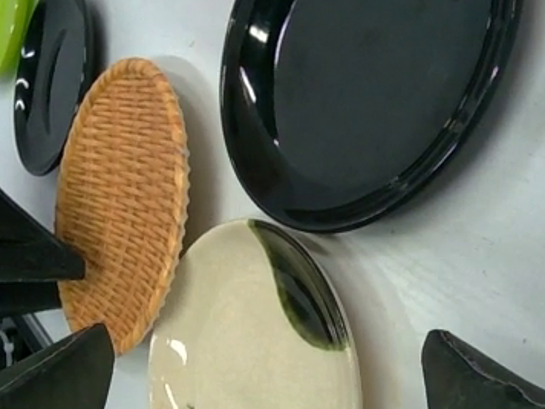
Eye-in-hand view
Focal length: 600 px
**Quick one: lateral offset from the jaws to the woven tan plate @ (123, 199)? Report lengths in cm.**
left 9.7

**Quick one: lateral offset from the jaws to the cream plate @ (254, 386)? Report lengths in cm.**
left 1.1

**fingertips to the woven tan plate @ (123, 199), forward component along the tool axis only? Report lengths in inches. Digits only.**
7.3

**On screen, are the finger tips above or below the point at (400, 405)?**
above

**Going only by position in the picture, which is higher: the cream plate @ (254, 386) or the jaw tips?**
the jaw tips

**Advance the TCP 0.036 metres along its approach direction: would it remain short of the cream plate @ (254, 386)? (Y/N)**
Y

